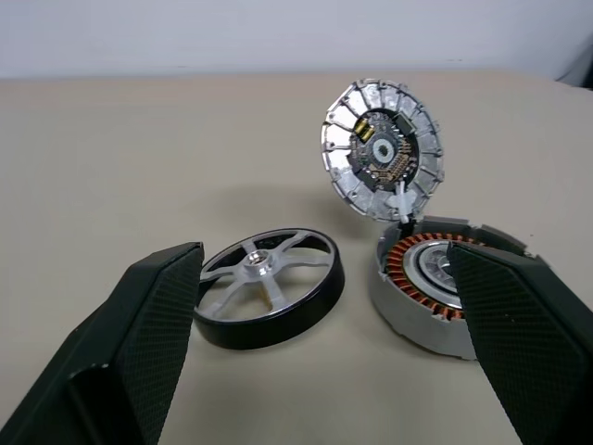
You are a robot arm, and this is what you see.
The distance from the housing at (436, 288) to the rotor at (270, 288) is 8.5 centimeters.
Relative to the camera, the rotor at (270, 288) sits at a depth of 18.5 centimeters.
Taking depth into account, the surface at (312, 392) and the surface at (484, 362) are 8.4 centimeters apart.
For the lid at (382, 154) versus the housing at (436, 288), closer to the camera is the housing.
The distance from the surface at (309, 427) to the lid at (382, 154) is 16.6 centimeters.
